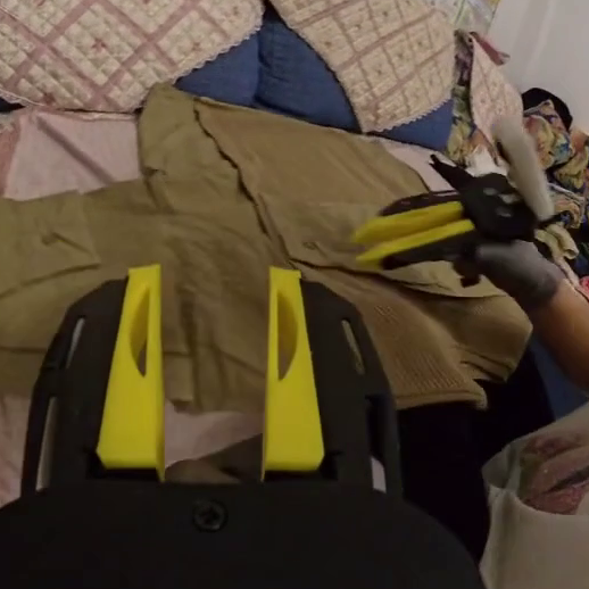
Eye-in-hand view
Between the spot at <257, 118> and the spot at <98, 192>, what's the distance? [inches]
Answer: They're about 28.3 inches apart.
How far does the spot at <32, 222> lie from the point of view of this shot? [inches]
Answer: It's 15.1 inches away.
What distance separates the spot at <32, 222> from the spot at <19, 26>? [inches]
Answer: Somewhere around 25.8 inches.
